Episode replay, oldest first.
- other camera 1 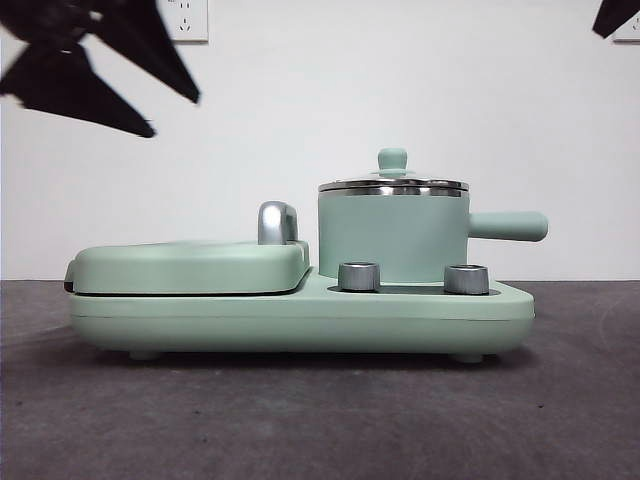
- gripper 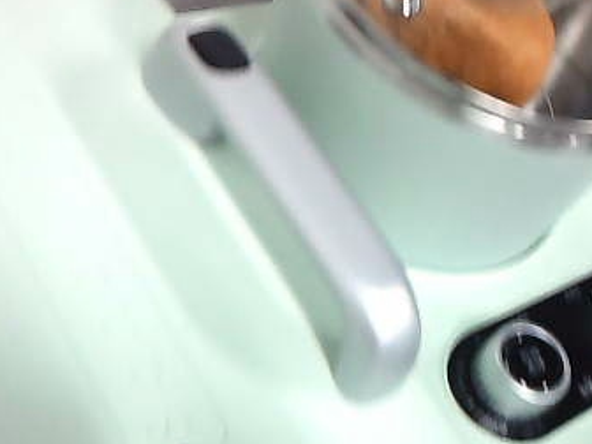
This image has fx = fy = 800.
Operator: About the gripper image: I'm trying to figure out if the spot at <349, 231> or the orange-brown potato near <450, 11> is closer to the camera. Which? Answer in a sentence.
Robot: The spot at <349, 231> is nearer the lens.
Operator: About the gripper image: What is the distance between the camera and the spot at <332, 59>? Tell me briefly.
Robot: 28.2 centimeters or so.
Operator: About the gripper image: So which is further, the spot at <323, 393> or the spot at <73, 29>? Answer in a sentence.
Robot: It would be the spot at <73, 29>.
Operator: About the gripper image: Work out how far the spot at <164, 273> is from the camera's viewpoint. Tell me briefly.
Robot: Roughly 25.6 centimeters.
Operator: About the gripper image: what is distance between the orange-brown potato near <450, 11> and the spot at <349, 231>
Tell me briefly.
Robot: Roughly 10.9 centimeters in a straight line.
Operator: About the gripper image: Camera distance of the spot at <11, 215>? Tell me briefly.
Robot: Estimated at 25.4 centimeters.
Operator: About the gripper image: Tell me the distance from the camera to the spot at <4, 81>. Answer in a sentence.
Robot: The depth is 28.6 centimeters.
